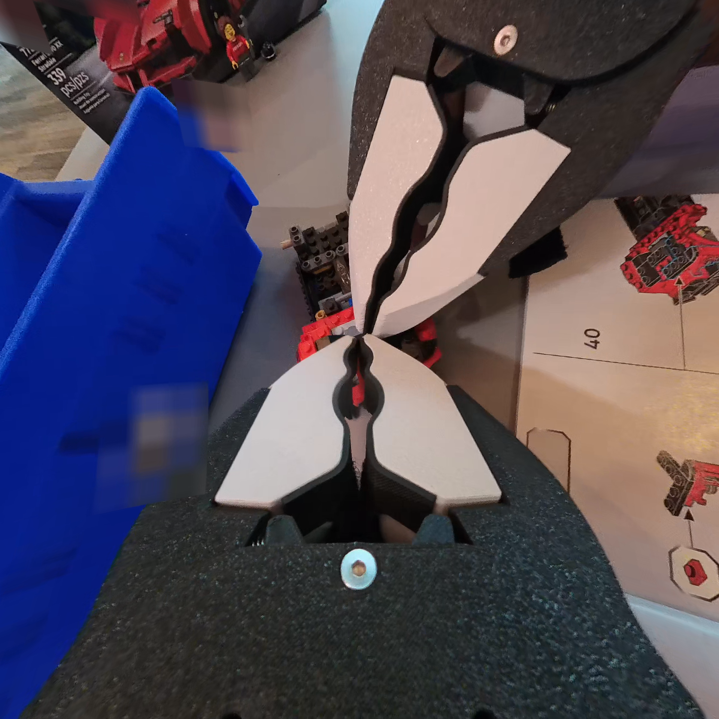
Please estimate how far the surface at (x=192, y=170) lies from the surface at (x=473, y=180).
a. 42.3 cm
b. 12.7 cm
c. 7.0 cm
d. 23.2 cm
b.
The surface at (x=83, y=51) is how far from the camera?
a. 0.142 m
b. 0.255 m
b.
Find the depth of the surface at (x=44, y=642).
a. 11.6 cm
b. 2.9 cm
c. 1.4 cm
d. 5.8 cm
a.
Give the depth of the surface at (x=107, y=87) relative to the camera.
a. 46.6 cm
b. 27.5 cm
b.
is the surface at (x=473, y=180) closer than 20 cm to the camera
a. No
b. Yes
b.
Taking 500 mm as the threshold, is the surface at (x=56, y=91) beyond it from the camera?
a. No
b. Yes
a.
